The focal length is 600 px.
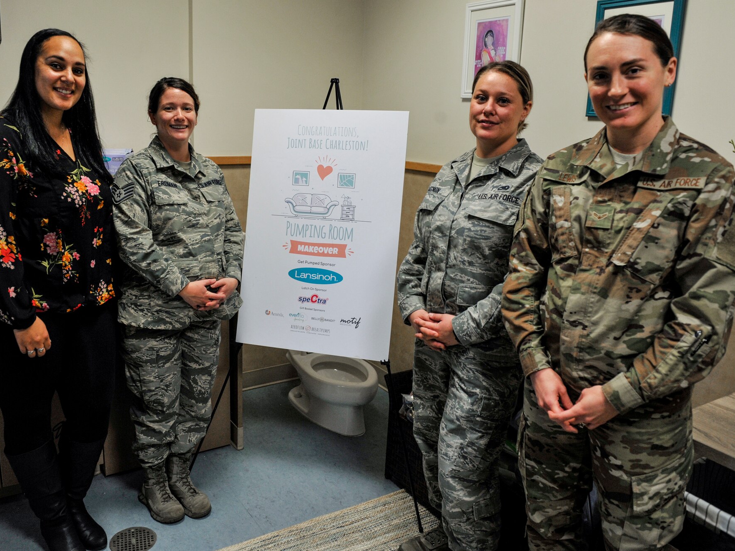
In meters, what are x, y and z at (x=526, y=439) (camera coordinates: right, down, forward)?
(0.38, 0.40, 1.47)

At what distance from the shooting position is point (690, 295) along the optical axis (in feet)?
3.86

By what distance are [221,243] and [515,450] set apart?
49.4 inches

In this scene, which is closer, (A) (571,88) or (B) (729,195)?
(B) (729,195)

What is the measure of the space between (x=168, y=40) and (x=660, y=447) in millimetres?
2578

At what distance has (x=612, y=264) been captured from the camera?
1263mm

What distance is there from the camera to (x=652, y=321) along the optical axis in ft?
4.05

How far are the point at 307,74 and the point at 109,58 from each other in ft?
3.26

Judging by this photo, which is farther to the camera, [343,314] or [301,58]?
[301,58]

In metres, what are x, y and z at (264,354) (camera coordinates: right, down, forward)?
(-0.57, 0.43, 3.30)

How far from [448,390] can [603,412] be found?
626 millimetres

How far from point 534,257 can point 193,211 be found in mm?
1155

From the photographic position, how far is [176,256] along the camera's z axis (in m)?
2.00

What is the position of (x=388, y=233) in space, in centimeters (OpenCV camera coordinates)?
(7, -15, 218)

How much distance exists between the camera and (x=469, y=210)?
1682mm

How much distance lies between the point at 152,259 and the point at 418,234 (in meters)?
0.85

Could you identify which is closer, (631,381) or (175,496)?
(631,381)

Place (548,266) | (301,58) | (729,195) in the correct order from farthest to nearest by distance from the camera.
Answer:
1. (301,58)
2. (548,266)
3. (729,195)

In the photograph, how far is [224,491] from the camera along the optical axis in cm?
234

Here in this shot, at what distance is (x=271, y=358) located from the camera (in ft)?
11.0

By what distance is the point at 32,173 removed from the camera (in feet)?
5.40

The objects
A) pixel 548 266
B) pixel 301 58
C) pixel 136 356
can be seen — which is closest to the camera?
pixel 548 266

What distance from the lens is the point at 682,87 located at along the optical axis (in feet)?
6.24
